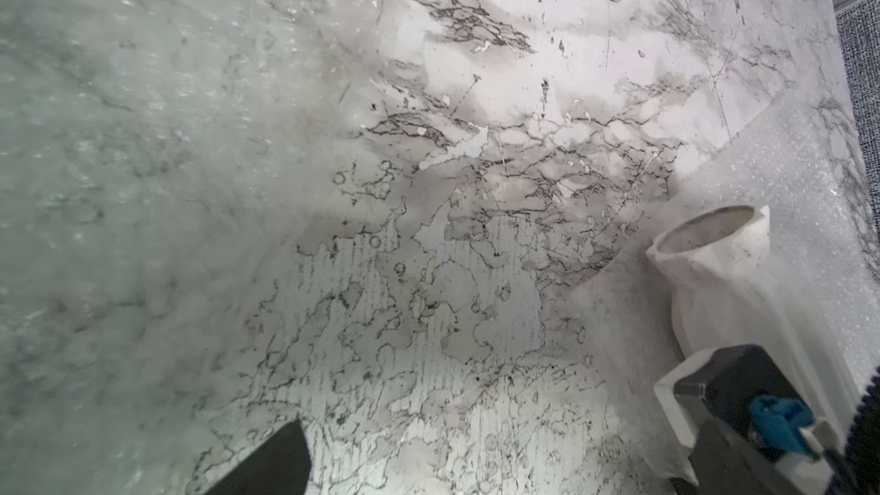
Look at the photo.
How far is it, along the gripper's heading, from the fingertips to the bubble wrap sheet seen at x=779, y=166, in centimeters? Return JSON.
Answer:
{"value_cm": 30.7}
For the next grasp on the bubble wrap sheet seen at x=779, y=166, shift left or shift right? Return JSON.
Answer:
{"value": "right"}
